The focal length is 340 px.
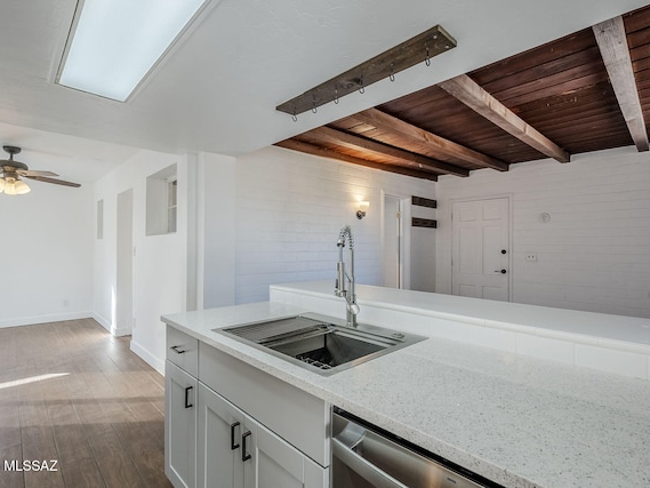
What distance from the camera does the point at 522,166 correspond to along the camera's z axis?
471 centimetres

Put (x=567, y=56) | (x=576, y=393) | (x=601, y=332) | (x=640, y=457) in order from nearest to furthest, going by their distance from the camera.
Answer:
(x=640, y=457)
(x=576, y=393)
(x=601, y=332)
(x=567, y=56)

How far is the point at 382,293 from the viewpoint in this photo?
2092mm

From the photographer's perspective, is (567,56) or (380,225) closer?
(567,56)

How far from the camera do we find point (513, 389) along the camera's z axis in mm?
1002

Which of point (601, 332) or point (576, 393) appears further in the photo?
point (601, 332)

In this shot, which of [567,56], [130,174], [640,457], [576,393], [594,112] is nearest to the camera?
[640,457]

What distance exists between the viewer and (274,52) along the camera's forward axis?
147 cm

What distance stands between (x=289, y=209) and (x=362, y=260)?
1.31 metres

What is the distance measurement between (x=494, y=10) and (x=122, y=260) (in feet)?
17.1

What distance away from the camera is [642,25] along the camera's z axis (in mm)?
1767

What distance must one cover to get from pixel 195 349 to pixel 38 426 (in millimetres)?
1906

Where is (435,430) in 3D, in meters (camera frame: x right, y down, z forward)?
(0.25, 0.43, 0.79)

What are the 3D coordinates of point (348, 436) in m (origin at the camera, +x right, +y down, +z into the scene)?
(0.07, 0.54, 0.96)

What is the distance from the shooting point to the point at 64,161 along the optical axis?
4.54m

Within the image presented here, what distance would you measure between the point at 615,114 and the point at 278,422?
12.1 feet

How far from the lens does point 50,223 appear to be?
5.71m

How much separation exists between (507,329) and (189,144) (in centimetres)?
256

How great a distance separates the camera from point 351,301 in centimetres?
169

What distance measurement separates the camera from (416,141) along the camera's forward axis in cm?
331

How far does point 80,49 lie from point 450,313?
6.37 ft

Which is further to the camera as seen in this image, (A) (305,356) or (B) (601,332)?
(A) (305,356)

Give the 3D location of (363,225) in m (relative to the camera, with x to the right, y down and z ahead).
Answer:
(0.50, -0.24, 4.47)
